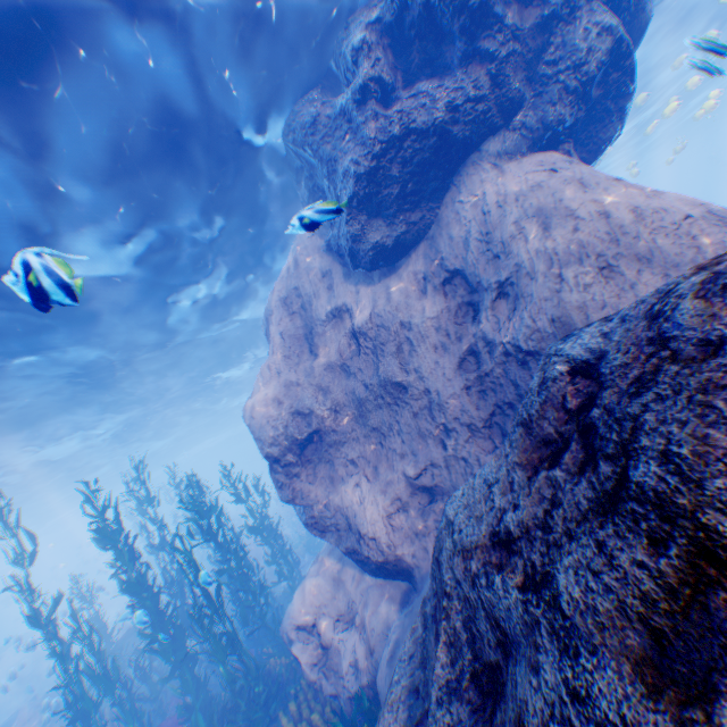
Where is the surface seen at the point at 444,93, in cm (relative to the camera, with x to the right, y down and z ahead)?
(144, -477, 643)

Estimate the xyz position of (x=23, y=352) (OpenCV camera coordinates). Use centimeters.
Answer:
(-1084, -34, 1159)

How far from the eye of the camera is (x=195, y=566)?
29.1 ft

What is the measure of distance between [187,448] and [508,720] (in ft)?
193

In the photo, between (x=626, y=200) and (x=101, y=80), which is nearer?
(x=626, y=200)

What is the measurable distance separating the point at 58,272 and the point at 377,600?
279 inches

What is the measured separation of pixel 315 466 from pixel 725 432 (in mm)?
7482

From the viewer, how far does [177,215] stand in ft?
32.3

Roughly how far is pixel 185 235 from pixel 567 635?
477 inches

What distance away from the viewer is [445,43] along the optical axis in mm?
6402

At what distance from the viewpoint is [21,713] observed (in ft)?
49.1

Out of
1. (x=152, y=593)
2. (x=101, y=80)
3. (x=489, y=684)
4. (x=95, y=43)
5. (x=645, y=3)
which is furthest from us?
(x=152, y=593)

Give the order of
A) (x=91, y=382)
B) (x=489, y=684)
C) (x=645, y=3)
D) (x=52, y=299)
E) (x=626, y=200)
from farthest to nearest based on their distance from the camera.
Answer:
1. (x=91, y=382)
2. (x=645, y=3)
3. (x=626, y=200)
4. (x=52, y=299)
5. (x=489, y=684)

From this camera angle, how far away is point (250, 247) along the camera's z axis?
522 inches

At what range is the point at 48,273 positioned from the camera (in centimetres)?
313

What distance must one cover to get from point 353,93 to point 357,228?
2408 mm

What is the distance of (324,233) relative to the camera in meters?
9.68

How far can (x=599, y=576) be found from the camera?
64.1 inches

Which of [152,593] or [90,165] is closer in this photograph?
[90,165]

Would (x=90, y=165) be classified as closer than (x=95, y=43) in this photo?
No

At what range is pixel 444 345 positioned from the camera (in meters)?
6.93

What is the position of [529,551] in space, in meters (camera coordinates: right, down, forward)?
(1.03, 1.16, 2.24)

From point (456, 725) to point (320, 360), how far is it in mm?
6939
